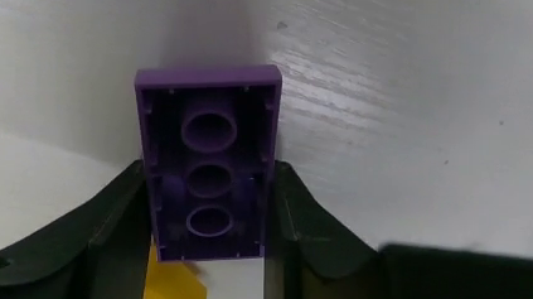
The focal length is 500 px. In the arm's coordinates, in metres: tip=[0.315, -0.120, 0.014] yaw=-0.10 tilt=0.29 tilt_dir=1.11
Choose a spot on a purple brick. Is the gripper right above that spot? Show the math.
Purple brick: pixel (209, 121)
Spot straight below the gripper: (196, 174)
Gap right in the image ≈ 0.003 m
Gap up in the image ≈ 0.029 m
Image right, in the arm's axes = (cos(yaw), sin(yaw)) = (cos(-0.10), sin(-0.10)) = (0.995, -0.100)
Image up, in the arm's axes = (-sin(yaw), cos(yaw)) = (0.100, 0.995)
Move = gap right × image right + gap up × image up = 0.003 × (0.995, -0.100) + 0.029 × (0.100, 0.995) = (0.006, 0.029) m
Target = tip + move = (0.315, -0.120) + (0.006, 0.029) = (0.321, -0.091) m
Length of the move = √(0.006² + 0.029²) = 0.030 m
Lined up (within 0.02 m)? 0.030 ≥ 0.02, so no
